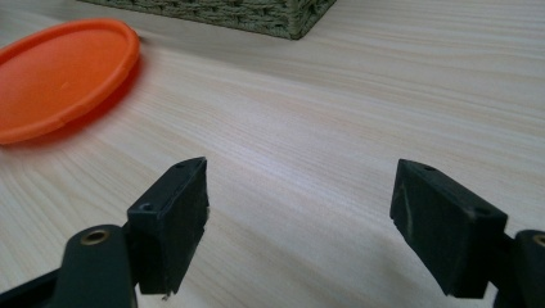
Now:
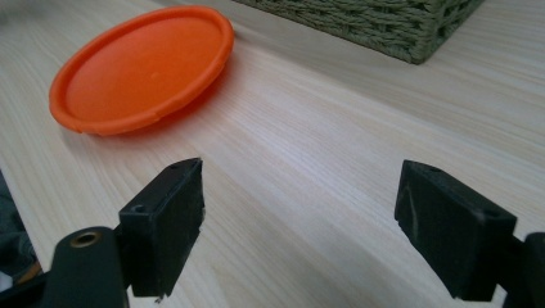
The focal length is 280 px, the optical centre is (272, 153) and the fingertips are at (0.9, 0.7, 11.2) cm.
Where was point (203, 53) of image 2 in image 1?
[111, 60]
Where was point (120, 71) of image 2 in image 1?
[27, 86]
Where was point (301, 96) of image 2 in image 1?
[200, 82]
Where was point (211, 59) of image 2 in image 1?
[118, 64]
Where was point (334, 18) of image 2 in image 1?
[224, 11]
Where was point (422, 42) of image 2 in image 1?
[292, 19]
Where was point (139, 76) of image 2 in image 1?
[46, 87]
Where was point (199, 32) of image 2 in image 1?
[108, 43]
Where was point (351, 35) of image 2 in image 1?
[241, 24]
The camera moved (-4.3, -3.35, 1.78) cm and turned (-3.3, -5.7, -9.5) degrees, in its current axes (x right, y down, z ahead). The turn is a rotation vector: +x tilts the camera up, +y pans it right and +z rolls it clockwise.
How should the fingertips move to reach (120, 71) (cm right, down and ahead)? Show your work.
In image 1: (27, 86)
Lens distortion: small
Without the rotation = (27, 86) rotated by (3.3, 5.7, 9.5) degrees = (83, 39)
Shift in x = 83 - 120 = -37 px
Pixels from centre = 83 - 272 = -189 px
Depth = (focal length * move right - pixels from centre * move ahead) / shift = (280 * (-4.3) - (-189) * 1.78) / (-37) = (-1204 - (-336.42)) / (-37) = -867.58 / (-37) = 23.4 cm
Right of the camera ≈ -12.8 cm
Down from the camera ≈ -7.0 cm
From the fingertips = (right, down, depth) - fingertips = (-12.8, -7.0, 23.4) - (0.9, 0.7, 11.2) = (-13.7, -7.7, 12.2) cm
Would the fingertips close on that exact spot? no
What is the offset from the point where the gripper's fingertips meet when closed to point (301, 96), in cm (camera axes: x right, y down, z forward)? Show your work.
In image 1: (200, 82)
Lens distortion: small
Without the rotation = (200, 82) rotated by (3.3, 5.7, 9.5) degrees = (242, 57)
Shift in x = 242 - 301 = -59 px
Pixels from centre = 242 - 272 = -30 px
Depth = (focal length * move right - pixels from centre * move ahead) / shift = (280 * (-4.3) - (-30) * 1.78) / (-59) = (-1204 - (-53.4)) / (-59) = -1150.6 / (-59) = 19.5 cm
Right of the camera = (x - centre x) * depth / focal length = (301 - 272) * 19.5 / 280 = 2.0 cm
Down from the camera = (y - centre y) * depth / focal length = (96 - 153) * 19.5 / 280 = -4.0 cm
From the fingertips = (right, down, depth) - fingertips = (2.0, -4.0, 19.5) - (0.9, 0.7, 11.2) = (1.1, -4.7, 8.3) cm
Would the fingertips close on that exact spot? no
